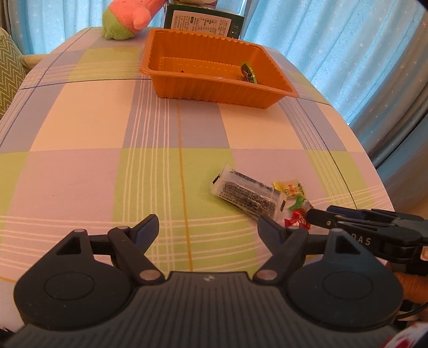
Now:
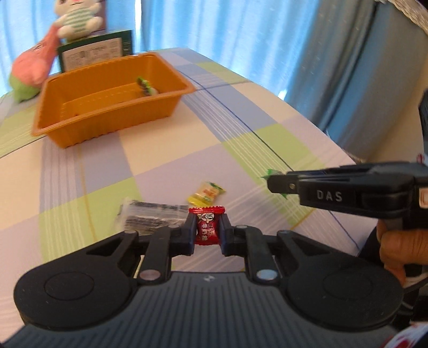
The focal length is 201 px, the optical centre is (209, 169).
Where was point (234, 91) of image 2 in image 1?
[318, 110]
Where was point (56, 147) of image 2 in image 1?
[152, 93]
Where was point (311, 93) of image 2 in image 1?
[369, 135]
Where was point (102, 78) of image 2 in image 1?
[208, 49]
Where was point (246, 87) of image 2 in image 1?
[328, 109]
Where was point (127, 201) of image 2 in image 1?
[227, 168]
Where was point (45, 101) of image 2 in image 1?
[152, 46]
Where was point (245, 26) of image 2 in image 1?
[334, 51]
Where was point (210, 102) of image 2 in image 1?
[299, 111]
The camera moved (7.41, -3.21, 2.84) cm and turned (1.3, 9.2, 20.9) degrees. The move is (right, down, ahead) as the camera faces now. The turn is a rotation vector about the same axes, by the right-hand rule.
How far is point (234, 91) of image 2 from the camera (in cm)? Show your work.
In image 1: (318, 110)
Lens distortion: too large to triangulate
Estimated depth ≈ 45.0 cm
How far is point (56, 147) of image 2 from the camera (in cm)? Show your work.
In image 1: (152, 93)
Lens distortion: too large to triangulate
Estimated depth ≈ 26.4 cm
